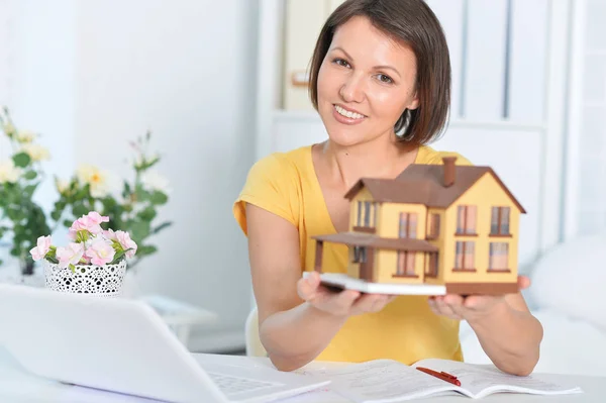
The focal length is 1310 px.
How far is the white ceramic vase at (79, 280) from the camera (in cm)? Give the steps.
Edges: (44, 278), (124, 277)
Actual size parallel to the image plane: about 10.9 cm
Size in pixels = sqrt((124 - 44)^2 + (278 - 277)^2) = 80 px
Distance = focal length * actual size / size in pixels = 1310 * 10.9 / 80 = 178.5 cm
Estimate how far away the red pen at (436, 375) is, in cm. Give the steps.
Edges: (416, 367), (461, 384)
Actual size parallel to the image plane: about 6.2 cm
Size in pixels = sqrt((461 - 416)^2 + (384 - 367)^2) = 48 px
Distance = focal length * actual size / size in pixels = 1310 * 6.2 / 48 = 169.2 cm
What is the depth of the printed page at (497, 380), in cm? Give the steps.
Edges: (413, 367), (581, 389)
Actual size parallel to the image plane: about 22.0 cm
Size in pixels = sqrt((581 - 413)^2 + (389 - 367)^2) = 169 px
Distance = focal length * actual size / size in pixels = 1310 * 22.0 / 169 = 170.5 cm
